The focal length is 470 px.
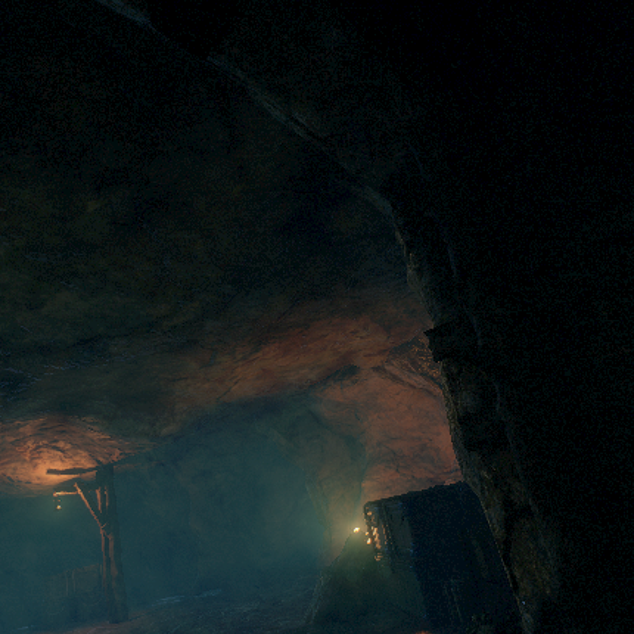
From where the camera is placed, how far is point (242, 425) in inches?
587

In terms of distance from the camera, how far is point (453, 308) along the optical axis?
4.06m

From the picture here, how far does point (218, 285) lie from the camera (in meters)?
6.10

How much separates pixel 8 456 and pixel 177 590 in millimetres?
9447

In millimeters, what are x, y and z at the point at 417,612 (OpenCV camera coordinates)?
(1508, 4420, 6624)

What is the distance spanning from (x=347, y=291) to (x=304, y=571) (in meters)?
11.0

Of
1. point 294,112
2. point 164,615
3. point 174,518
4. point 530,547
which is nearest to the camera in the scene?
point 530,547

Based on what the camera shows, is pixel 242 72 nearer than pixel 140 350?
Yes

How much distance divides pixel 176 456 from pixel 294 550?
21.0 feet

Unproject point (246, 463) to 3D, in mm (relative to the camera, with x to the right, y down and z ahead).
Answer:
(-2935, 6140, 18881)

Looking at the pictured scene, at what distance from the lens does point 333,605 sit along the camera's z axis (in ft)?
25.4

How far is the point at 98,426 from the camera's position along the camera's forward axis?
1037 centimetres

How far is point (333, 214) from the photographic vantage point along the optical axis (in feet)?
19.1

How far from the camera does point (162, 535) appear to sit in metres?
19.0

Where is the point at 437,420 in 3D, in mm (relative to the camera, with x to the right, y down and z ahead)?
(2995, 2653, 11779)

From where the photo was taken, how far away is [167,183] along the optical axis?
4.43m

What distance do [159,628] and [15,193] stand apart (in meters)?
11.1

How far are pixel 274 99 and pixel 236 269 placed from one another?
2642mm

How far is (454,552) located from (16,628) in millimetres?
18313

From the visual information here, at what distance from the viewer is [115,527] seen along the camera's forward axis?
45.1 feet

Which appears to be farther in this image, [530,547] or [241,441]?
[241,441]

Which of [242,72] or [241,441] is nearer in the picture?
[242,72]

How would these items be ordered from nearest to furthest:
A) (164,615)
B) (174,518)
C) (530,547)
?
(530,547), (164,615), (174,518)
